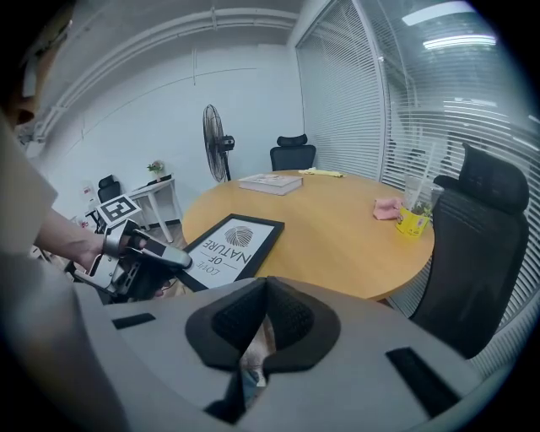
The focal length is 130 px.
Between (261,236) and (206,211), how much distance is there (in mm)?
250

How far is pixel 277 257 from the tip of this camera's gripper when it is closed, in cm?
10.6

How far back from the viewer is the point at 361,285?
141 millimetres

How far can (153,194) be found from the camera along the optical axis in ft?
3.834

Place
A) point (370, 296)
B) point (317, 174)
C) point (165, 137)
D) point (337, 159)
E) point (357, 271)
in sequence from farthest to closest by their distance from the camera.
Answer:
point (165, 137)
point (337, 159)
point (317, 174)
point (357, 271)
point (370, 296)

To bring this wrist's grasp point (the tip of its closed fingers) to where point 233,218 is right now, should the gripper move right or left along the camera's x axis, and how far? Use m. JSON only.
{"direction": "left", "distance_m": 0.086}

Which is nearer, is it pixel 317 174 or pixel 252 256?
pixel 252 256

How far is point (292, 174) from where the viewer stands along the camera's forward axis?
0.837m

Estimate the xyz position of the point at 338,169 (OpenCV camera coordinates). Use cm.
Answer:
(61.7, -39.8, 102.0)

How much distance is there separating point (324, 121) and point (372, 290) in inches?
55.23

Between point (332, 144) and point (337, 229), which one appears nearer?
point (337, 229)

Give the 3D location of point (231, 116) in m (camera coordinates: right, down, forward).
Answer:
(-0.490, -1.269, 1.379)

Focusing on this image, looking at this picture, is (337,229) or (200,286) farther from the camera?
(337,229)

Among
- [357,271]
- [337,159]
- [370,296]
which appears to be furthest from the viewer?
[337,159]

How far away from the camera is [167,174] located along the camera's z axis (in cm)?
154.3

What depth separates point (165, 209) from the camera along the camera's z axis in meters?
1.736

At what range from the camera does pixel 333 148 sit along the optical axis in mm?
1018

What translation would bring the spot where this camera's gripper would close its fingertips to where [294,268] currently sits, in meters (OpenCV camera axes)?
(0.045, 0.032, 0.079)

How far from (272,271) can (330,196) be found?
364mm

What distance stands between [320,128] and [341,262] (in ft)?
4.605

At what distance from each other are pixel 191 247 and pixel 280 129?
174.0 cm

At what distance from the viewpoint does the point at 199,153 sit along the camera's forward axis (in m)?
1.524

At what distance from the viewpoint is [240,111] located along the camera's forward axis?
1.370 m

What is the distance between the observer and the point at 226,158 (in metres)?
1.250

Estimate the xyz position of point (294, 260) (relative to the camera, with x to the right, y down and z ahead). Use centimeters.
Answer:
(4.2, 7.7, 20.0)

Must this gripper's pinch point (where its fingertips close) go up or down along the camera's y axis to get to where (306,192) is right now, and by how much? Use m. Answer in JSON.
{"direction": "up", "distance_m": 0.134}

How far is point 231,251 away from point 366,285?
22.2 centimetres
